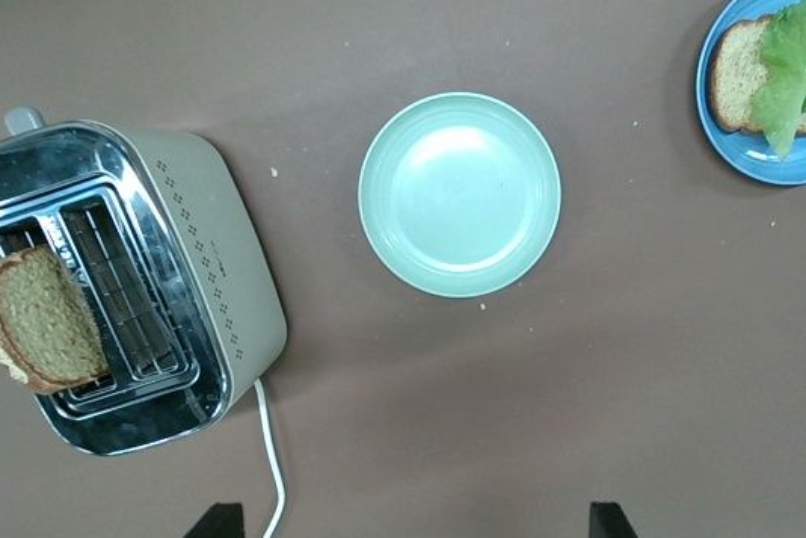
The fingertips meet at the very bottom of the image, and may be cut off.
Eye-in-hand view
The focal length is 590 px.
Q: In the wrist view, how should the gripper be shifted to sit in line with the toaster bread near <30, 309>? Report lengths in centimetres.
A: left: 29.3 centimeters, up: 2.9 centimeters
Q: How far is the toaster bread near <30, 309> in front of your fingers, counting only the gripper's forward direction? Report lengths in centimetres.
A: approx. 25.2 centimeters
